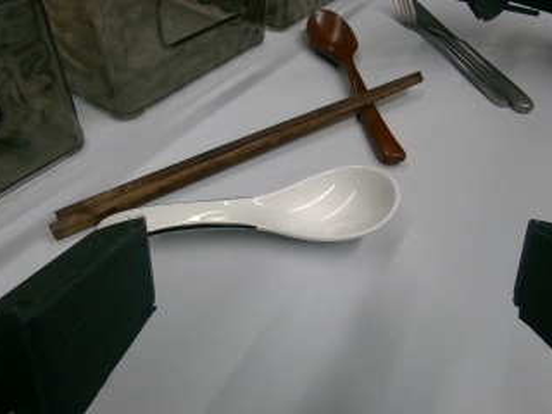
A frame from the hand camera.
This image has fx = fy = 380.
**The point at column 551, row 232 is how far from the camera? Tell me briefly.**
70 mm, roughly.

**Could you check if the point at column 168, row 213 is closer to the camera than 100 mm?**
Nope

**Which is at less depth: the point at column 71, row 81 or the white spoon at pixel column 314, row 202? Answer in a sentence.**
Pretty sure it's the white spoon at pixel column 314, row 202.

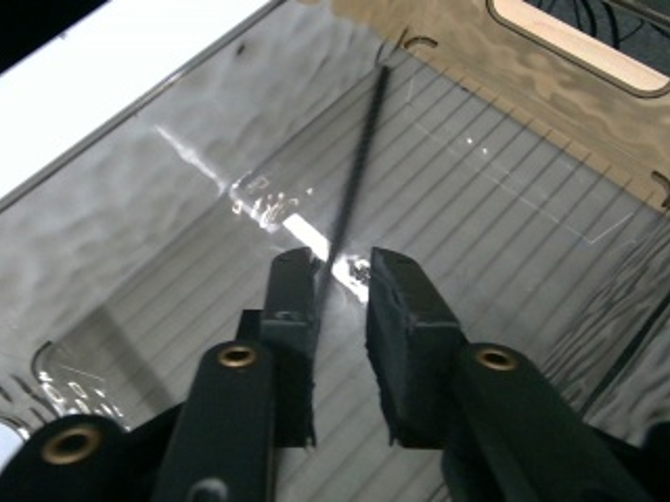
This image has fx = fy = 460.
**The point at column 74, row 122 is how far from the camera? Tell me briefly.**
234 mm, roughly.

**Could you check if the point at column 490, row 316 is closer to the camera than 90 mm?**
Nope

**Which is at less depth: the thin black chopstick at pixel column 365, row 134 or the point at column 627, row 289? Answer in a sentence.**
Pretty sure it's the point at column 627, row 289.

